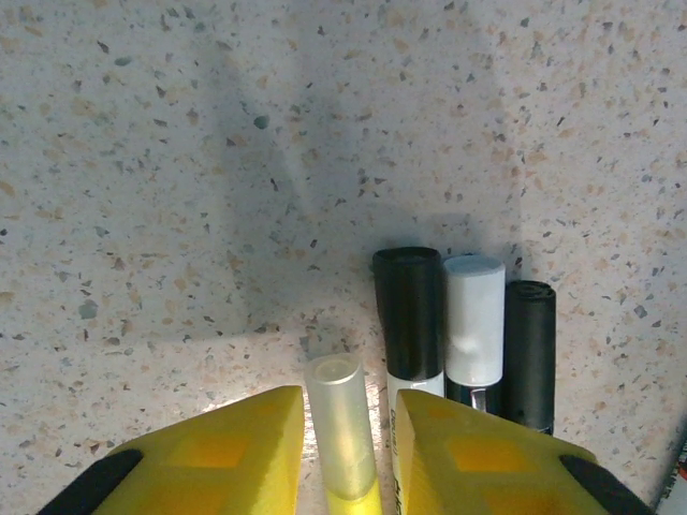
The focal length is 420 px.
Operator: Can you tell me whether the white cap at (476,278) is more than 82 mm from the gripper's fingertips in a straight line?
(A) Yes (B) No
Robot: B
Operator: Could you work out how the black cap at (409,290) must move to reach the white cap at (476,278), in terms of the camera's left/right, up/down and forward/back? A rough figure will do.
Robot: Right 16 mm, up 3 mm and back 0 mm.
